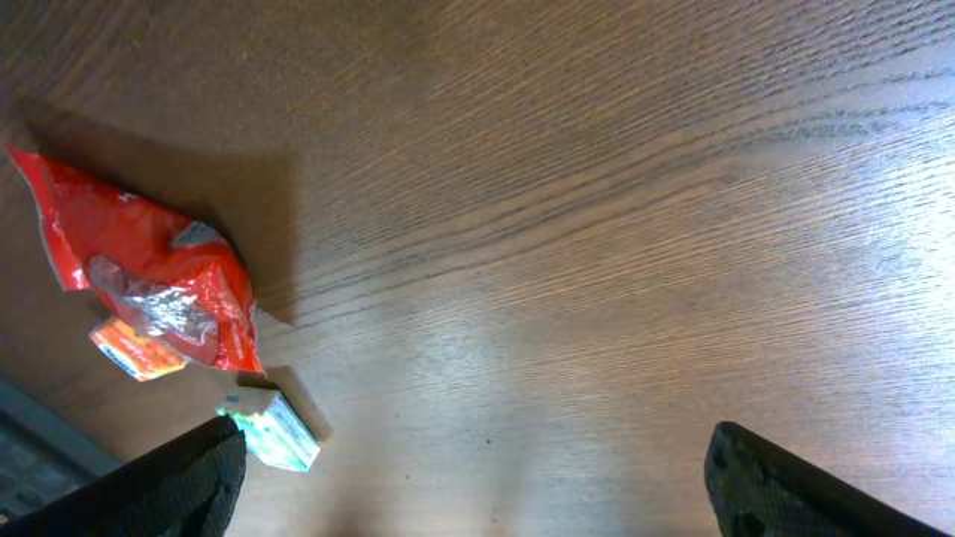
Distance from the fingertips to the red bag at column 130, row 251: 25.1 cm.
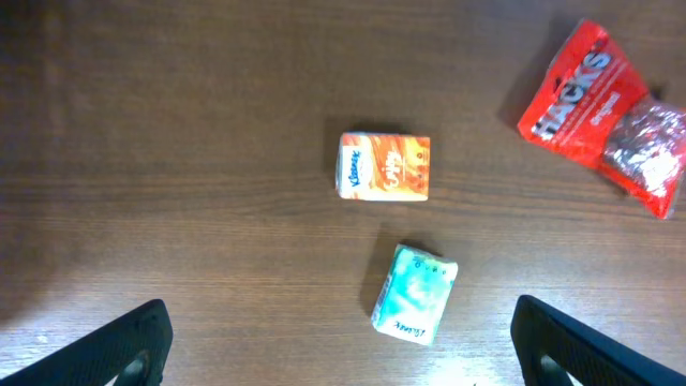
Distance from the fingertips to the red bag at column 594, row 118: 31.7 cm.
